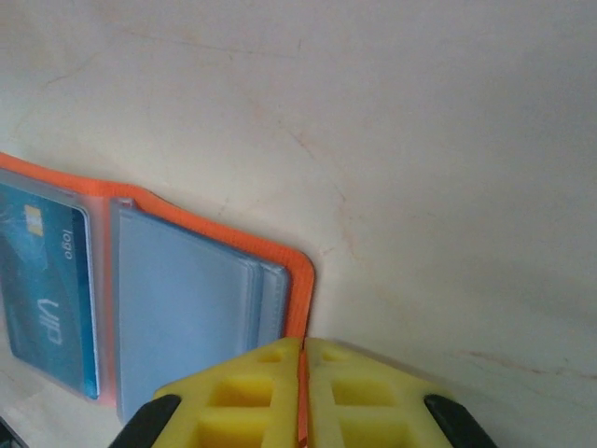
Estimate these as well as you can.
1. Need depth of the spot at pixel (x=513, y=79) from the camera.
The spot at pixel (x=513, y=79) is at a depth of 66mm.
2. Looking at this photo, what's the depth of the spot at pixel (x=448, y=170)?
The estimated depth of the spot at pixel (x=448, y=170) from the camera is 75mm.
3. Give the depth of the spot at pixel (x=403, y=322) relative to the camera.
Relative to the camera, the spot at pixel (x=403, y=322) sits at a depth of 88mm.
4. Could you estimate how far the spot at pixel (x=246, y=170) is from the camera?
Measured from the camera, the spot at pixel (x=246, y=170) is 101mm away.
5. Please report the distance between the lens and the spot at pixel (x=512, y=361).
Seen from the camera, the spot at pixel (x=512, y=361) lies at a depth of 77mm.
6. How far away does the spot at pixel (x=329, y=156) sit from the point where this was shot?
Seen from the camera, the spot at pixel (x=329, y=156) lies at a depth of 88mm.
7. I'd like the distance from the camera to the spot at pixel (x=396, y=227).
The camera's distance to the spot at pixel (x=396, y=227) comes out to 83mm.
